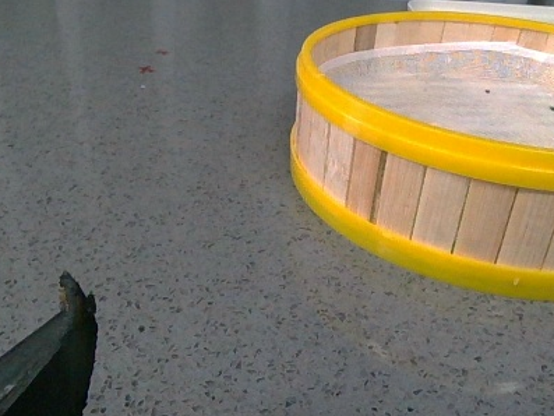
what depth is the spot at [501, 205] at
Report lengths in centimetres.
Its depth is about 21.6 cm.
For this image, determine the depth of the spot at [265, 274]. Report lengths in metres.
Roughly 0.241 m from the viewpoint.
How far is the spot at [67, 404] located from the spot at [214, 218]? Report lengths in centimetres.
Around 19.0 cm.
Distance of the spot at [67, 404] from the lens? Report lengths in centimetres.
Looks like 8.7 cm.
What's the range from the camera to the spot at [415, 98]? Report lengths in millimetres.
It's 349 mm away.
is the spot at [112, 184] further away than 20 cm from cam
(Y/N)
Y
